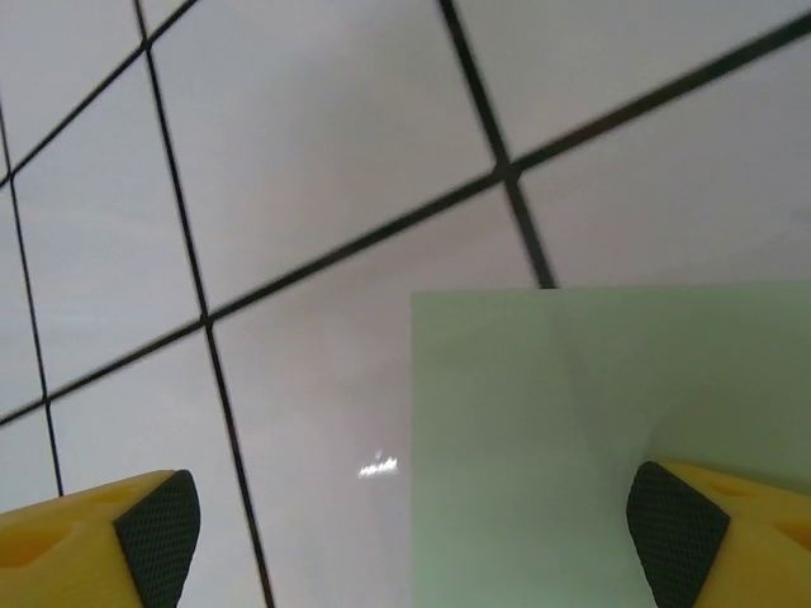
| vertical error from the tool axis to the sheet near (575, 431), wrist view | up 0.7 cm |
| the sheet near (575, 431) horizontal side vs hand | right |
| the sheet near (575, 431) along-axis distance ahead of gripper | 1.0 cm |
